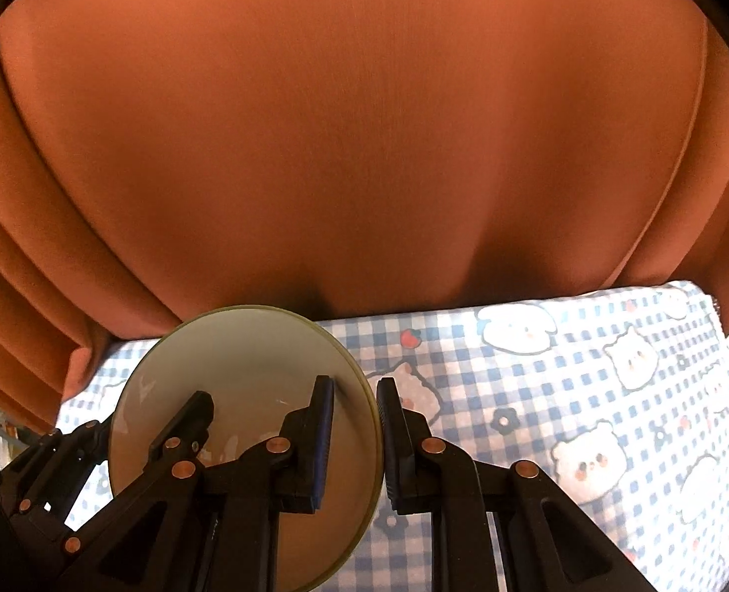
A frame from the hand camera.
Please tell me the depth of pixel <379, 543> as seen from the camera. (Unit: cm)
19.4cm.
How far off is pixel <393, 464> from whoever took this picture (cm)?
7.0cm.
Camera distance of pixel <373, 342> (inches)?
12.9in.
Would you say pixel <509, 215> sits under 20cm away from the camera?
No.
